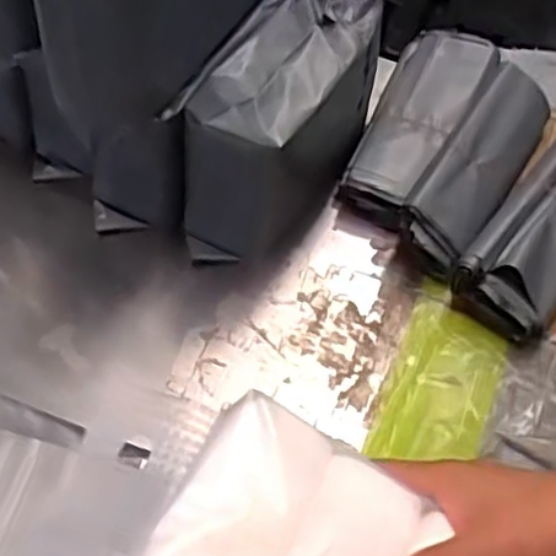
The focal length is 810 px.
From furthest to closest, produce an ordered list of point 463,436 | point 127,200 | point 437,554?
point 127,200 > point 463,436 > point 437,554

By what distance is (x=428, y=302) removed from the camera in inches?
22.91

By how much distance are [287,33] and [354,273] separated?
178mm

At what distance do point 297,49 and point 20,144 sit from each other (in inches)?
9.60

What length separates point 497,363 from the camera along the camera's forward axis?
557 millimetres

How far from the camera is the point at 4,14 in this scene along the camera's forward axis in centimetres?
53.4

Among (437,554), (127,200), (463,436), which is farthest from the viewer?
(127,200)

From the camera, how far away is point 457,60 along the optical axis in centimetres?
64.1

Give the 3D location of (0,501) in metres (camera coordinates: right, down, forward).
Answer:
(-0.156, 0.126, 0.462)

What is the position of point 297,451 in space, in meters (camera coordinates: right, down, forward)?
(0.009, 0.076, 0.360)

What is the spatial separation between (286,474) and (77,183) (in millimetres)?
354

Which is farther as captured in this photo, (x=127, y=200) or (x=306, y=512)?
(x=127, y=200)

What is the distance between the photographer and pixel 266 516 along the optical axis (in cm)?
33.6

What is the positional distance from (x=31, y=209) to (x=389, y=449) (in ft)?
1.096

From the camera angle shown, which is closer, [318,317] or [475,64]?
[318,317]

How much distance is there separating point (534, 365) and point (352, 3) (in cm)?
28.0

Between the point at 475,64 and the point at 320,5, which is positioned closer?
the point at 320,5

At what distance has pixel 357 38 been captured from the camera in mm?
559

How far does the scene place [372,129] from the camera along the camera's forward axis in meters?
0.630

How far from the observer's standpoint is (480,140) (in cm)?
60.3

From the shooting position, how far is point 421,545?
0.355 metres

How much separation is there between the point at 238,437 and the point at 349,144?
0.331 meters

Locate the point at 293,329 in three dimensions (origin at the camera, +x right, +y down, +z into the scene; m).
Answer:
(0.011, 0.036, 0.568)
